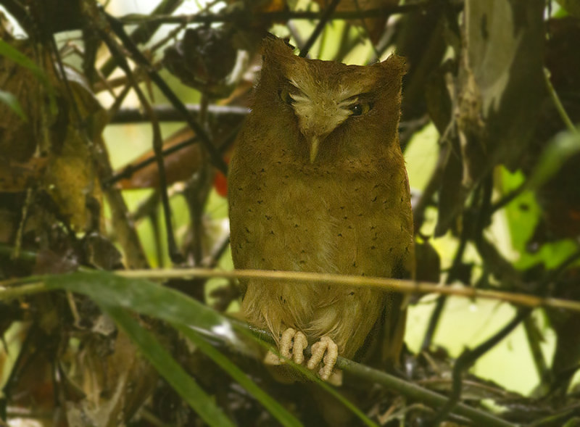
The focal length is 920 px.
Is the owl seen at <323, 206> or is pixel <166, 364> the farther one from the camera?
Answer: The owl seen at <323, 206>.
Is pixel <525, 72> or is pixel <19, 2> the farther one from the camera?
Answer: Pixel <19, 2>.
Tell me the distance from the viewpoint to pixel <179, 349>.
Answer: Around 24.9 inches.
